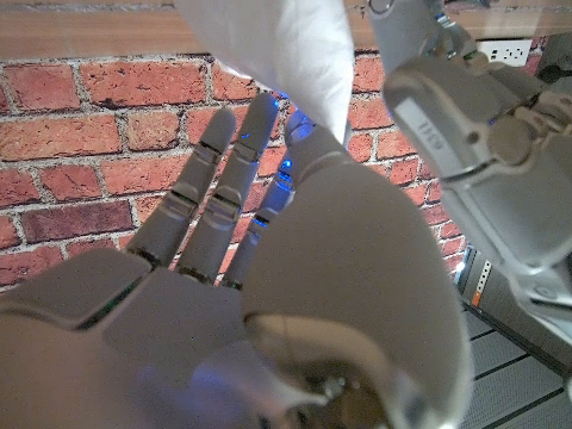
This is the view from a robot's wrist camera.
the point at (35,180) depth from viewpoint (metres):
0.397
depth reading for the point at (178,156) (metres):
0.473
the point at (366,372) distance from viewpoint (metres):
0.043
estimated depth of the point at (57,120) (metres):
0.383
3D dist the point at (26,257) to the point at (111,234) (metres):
0.147
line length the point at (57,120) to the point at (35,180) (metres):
0.103
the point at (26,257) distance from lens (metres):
0.427
